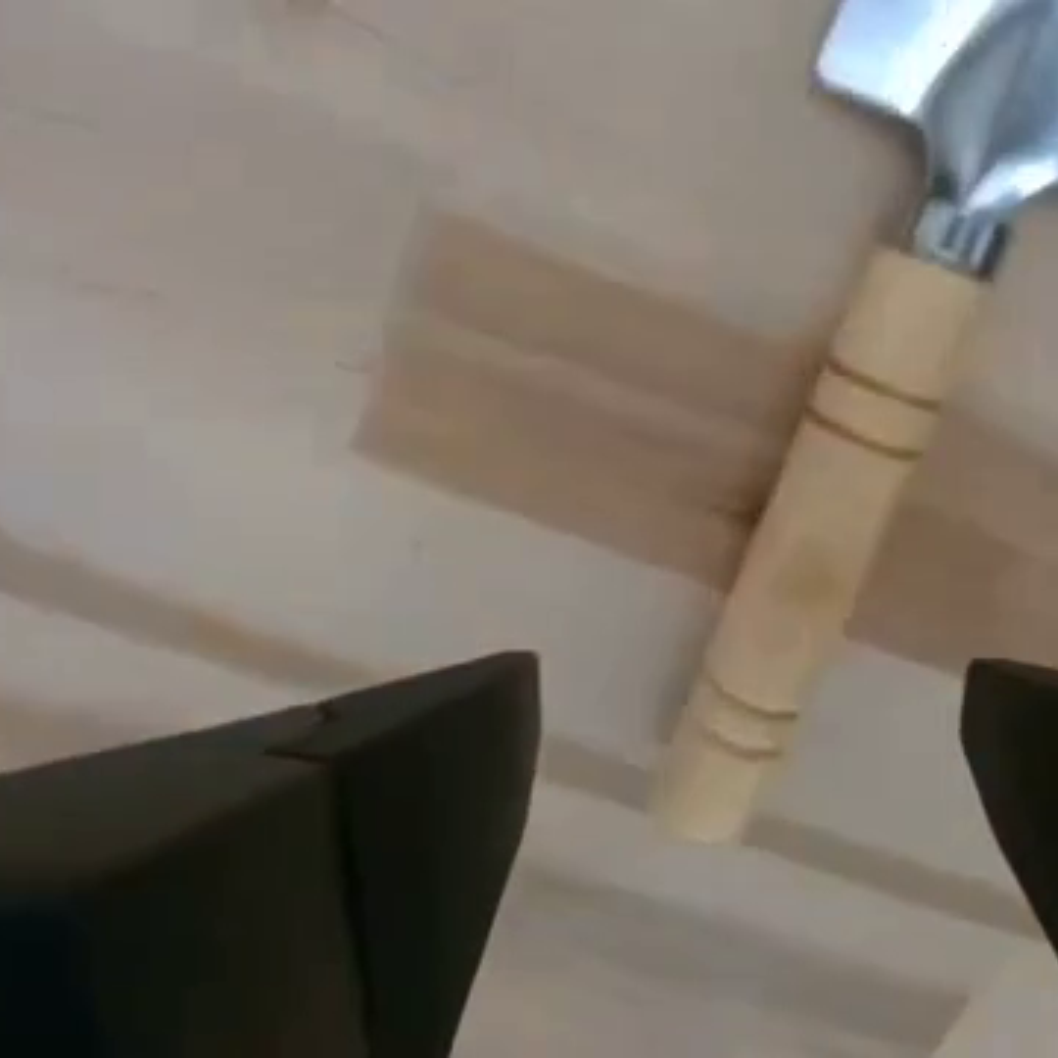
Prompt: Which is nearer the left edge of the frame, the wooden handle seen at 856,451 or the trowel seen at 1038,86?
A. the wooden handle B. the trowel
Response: A.

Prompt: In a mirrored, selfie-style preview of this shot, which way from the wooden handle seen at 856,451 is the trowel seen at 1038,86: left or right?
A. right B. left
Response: B.

